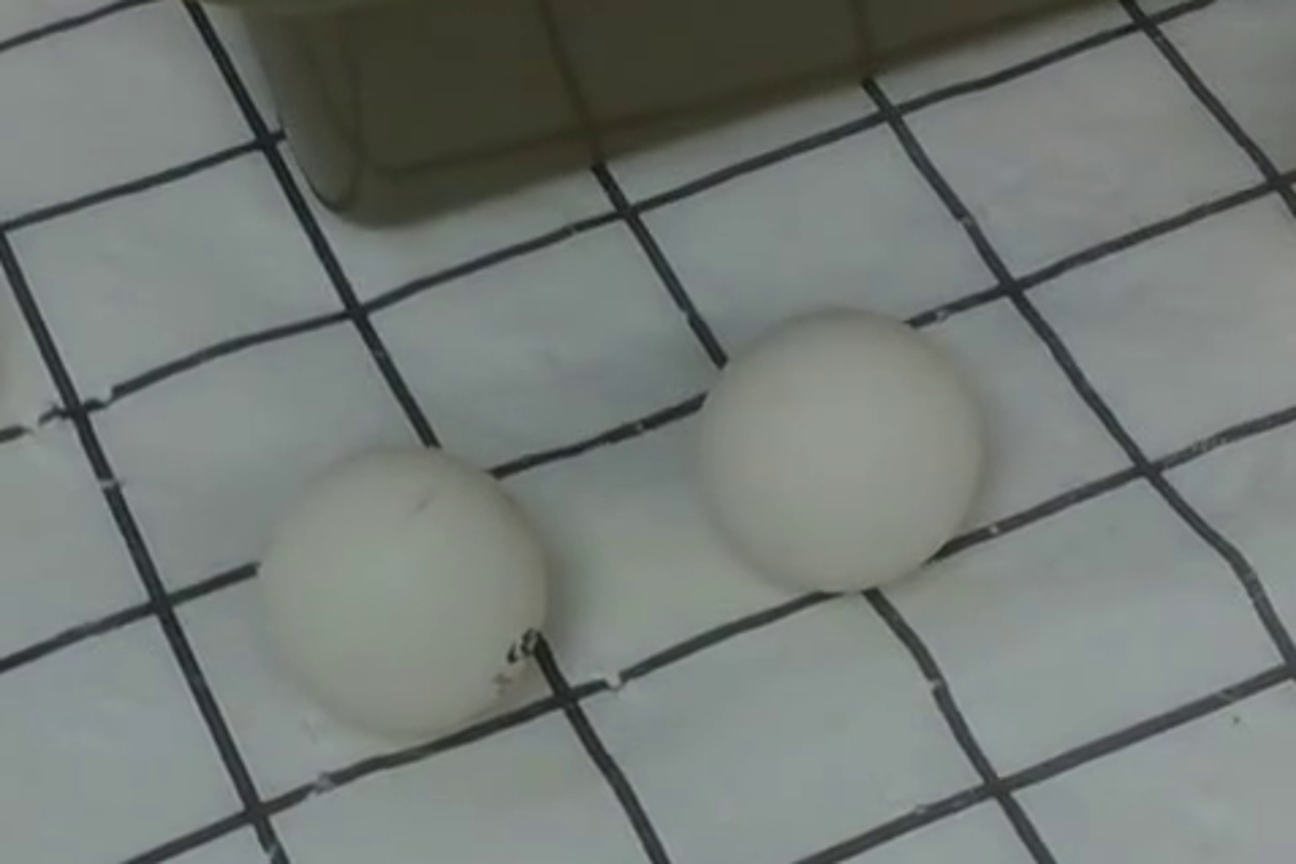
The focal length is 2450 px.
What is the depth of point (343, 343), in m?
0.390
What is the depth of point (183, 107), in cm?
41.7
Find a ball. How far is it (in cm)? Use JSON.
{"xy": [840, 411], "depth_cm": 34.0}
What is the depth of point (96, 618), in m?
0.366
